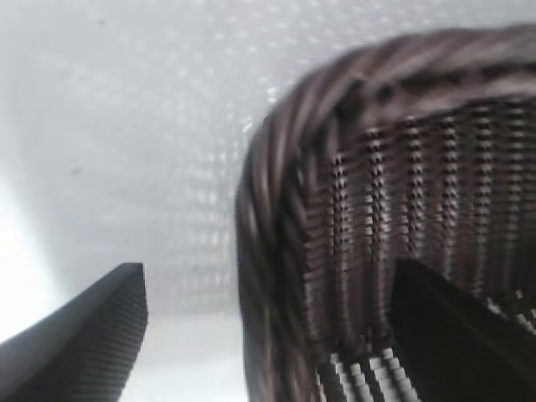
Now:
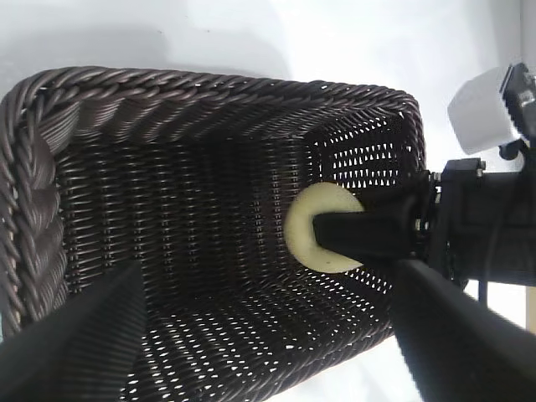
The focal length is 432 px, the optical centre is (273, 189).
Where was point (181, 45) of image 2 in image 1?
out of view
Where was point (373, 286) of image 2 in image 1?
out of view
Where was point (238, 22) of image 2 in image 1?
out of view
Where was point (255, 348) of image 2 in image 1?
on the gripper
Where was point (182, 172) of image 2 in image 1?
[445, 141]
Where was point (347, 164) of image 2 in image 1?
out of view
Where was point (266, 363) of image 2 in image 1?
on the gripper
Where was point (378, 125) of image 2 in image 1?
out of view
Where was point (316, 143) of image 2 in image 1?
out of view
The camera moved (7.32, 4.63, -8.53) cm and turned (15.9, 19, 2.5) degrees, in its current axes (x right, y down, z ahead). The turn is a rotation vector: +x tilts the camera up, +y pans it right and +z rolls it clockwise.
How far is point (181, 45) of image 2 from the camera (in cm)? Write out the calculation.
Same point in image 1: out of view, so can't triangulate
Depth ≈ 30.3 cm
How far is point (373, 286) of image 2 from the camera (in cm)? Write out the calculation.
Same point in image 1: out of view, so can't triangulate
Depth ≈ 33.8 cm
